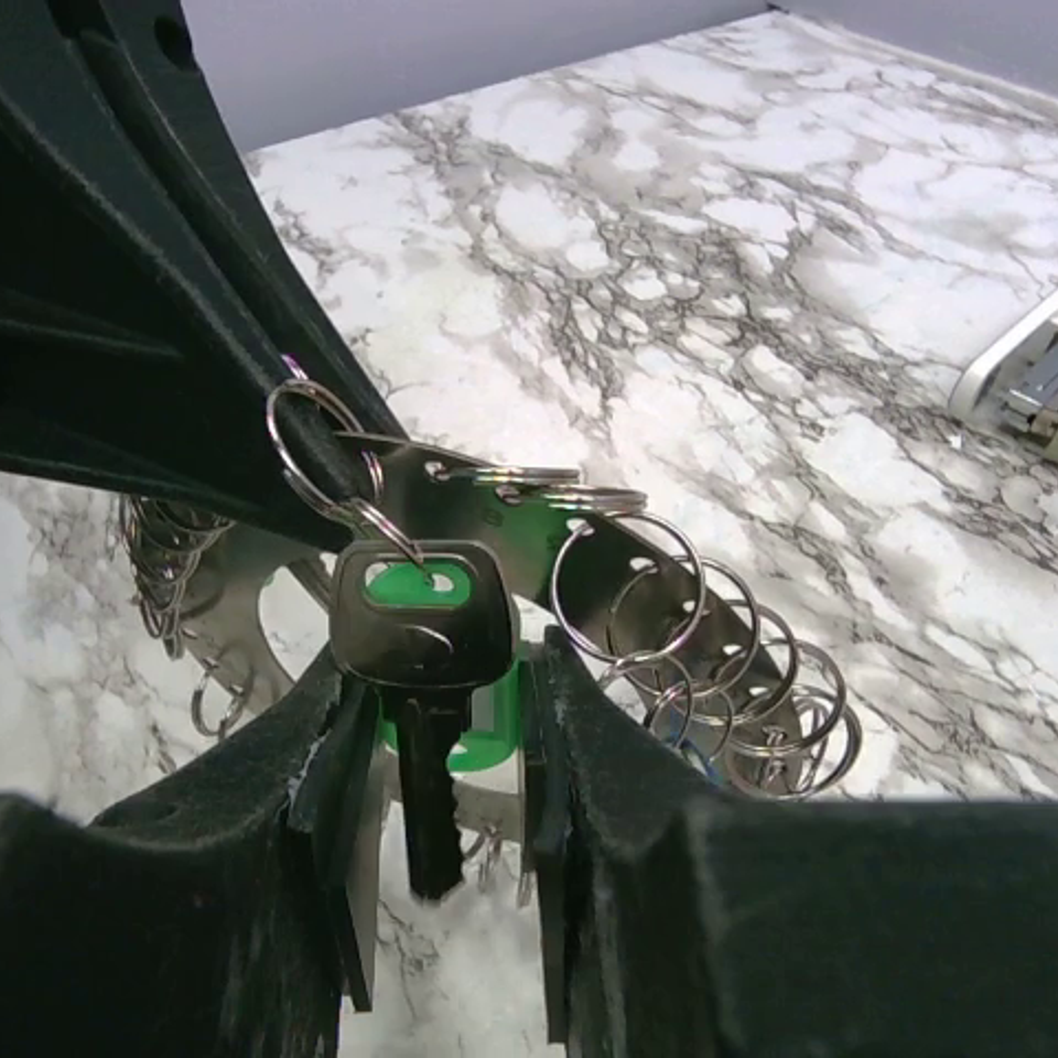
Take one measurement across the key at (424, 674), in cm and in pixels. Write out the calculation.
Real span ≈ 5.1 cm
Edge pixels: (424, 543), (424, 898)
Span in pixels = 898 - 543 = 355 px
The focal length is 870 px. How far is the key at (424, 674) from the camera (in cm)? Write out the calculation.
Distance = focal length * real span / span in pixels = 870 * 5.1 / 355 = 12.5 cm
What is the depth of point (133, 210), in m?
0.117
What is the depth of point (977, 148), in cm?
54.0
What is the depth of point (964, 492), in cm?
34.2
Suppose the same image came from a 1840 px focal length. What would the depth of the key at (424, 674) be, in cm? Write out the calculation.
Distance = focal length * real span / span in pixels = 1840 * 5.1 / 355 = 26.4 cm
